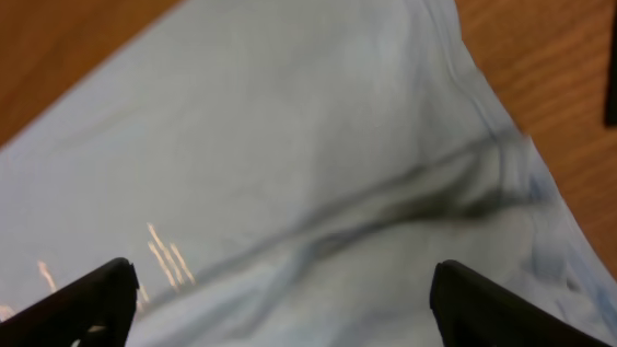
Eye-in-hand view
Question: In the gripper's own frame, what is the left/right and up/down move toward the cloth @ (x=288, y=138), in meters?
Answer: 0.002 meters to the right, then 0.026 meters down

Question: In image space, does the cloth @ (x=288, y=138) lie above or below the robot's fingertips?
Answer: above

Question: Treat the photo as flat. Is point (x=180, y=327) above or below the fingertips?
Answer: below

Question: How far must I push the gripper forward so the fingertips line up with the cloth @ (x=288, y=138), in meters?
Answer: 0.159 meters

